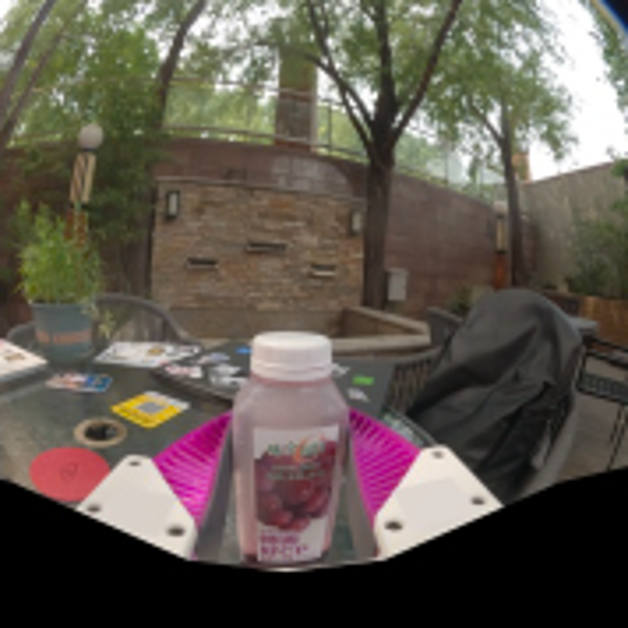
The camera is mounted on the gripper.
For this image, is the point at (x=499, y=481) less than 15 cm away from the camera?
Nope.

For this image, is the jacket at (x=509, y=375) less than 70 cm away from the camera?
Yep.

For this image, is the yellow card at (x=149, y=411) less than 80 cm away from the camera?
Yep.

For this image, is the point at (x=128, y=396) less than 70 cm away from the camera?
Yep.

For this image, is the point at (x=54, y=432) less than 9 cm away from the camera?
Nope.

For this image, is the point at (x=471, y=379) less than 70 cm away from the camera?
Yep.

